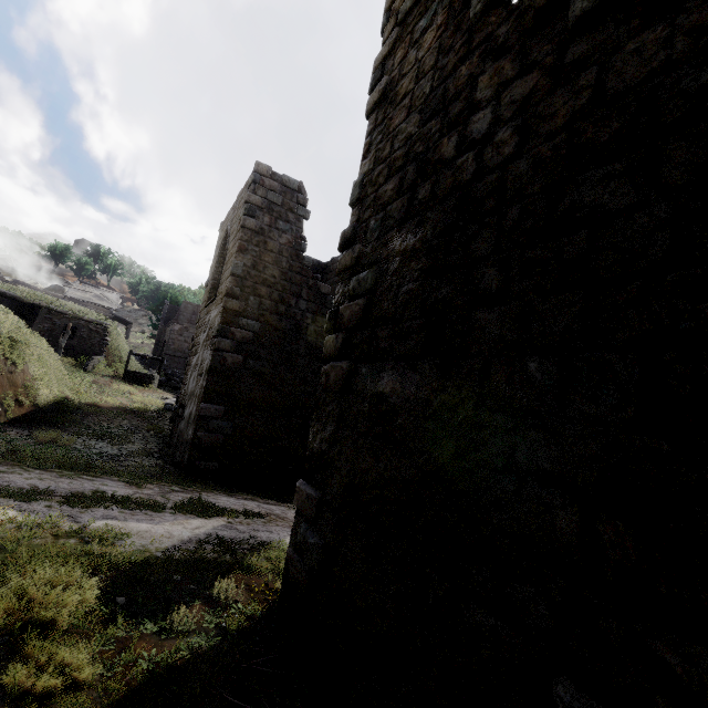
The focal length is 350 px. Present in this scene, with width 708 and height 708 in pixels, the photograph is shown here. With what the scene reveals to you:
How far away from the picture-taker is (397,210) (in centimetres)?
436

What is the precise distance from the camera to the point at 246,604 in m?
4.47

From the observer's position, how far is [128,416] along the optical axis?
53.3 feet

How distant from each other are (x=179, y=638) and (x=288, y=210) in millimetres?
12021

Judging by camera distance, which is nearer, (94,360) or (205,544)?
(205,544)

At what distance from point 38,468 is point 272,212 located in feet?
31.3

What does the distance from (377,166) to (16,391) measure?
13851mm

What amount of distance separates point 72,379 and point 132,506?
13979 millimetres

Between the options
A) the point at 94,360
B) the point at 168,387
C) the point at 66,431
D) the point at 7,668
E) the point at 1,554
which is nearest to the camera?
the point at 7,668

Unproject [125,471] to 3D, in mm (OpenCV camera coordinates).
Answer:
(-5868, 3027, 9094)

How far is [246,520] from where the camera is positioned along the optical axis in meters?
7.54

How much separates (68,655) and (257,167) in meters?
12.7

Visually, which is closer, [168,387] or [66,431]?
[66,431]

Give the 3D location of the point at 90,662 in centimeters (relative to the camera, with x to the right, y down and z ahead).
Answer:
(-233, 272, 312)

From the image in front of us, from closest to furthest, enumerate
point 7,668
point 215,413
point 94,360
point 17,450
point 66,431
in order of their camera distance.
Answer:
point 7,668 → point 17,450 → point 215,413 → point 66,431 → point 94,360

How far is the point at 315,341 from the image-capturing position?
42.4 ft

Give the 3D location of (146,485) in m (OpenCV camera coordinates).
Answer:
(-4.57, 2.89, 7.80)

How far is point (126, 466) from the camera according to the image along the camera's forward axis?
9.83 metres

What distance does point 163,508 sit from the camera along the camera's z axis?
6902mm

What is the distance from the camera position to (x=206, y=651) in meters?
3.48

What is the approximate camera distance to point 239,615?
4391 millimetres

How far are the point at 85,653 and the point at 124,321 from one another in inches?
1899

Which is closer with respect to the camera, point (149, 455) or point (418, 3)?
point (418, 3)
